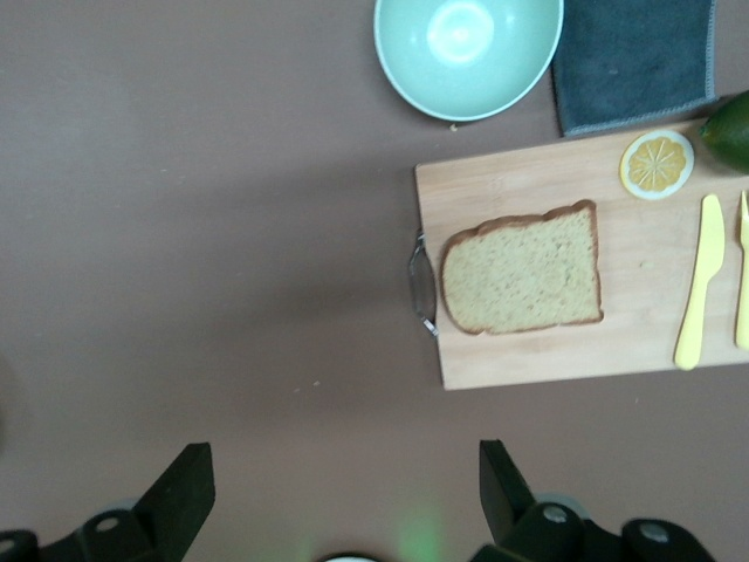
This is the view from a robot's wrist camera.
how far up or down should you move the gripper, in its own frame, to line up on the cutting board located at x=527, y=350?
43mm down
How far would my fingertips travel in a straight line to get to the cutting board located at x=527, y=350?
339mm
